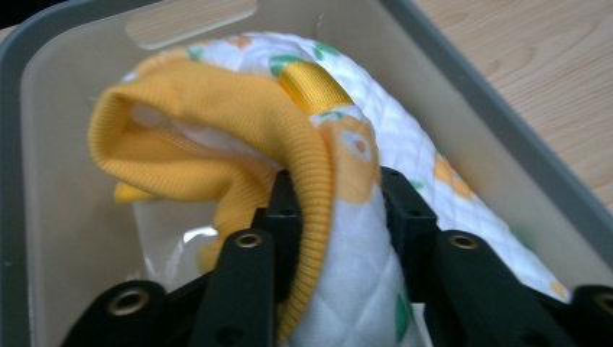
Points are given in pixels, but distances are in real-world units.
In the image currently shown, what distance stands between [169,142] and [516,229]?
139mm

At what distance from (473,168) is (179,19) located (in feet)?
0.601

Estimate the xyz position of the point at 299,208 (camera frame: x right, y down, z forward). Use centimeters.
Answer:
(-0.2, 0.9, 8.1)

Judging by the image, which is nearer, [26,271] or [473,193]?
[26,271]

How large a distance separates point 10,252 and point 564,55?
0.355 metres

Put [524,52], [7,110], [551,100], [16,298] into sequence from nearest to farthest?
[16,298] < [7,110] < [551,100] < [524,52]

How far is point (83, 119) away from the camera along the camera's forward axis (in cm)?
18.7

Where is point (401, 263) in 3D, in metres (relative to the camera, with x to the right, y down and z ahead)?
(0.024, 0.022, 0.078)

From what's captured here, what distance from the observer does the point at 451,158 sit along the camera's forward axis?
157mm

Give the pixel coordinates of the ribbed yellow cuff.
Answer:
(217, 116)

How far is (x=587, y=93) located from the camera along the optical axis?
22.8 centimetres

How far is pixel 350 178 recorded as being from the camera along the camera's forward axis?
80 mm

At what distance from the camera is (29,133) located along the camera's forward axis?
5.59 inches

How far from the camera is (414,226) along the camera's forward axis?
0.076 metres

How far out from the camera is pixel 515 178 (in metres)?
0.125

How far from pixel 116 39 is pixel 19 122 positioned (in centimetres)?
7.0

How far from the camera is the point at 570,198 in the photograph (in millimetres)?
108

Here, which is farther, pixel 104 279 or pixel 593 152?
pixel 593 152
